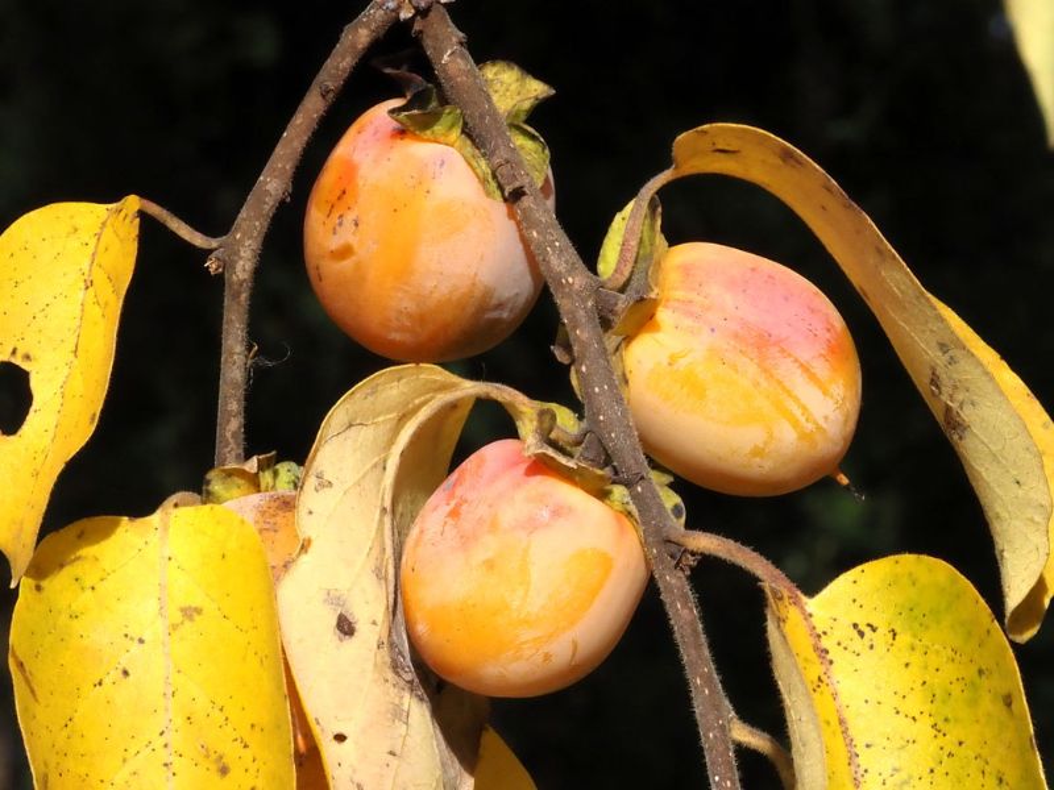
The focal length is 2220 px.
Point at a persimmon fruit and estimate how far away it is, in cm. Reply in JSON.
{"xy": [415, 245], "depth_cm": 32.8}
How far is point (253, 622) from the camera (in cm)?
29.4
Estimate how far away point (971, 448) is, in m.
0.303
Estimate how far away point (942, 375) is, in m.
0.301
